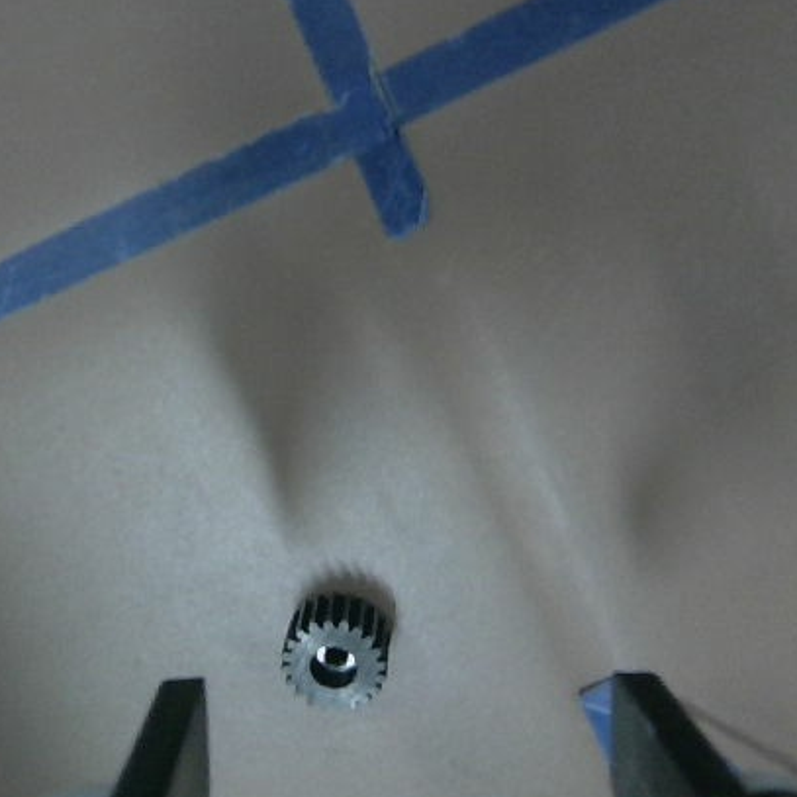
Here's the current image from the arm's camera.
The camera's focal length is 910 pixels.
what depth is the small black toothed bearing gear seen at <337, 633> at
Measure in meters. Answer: 0.181 meters
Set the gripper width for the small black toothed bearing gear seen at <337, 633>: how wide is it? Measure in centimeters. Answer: 2.0 centimeters
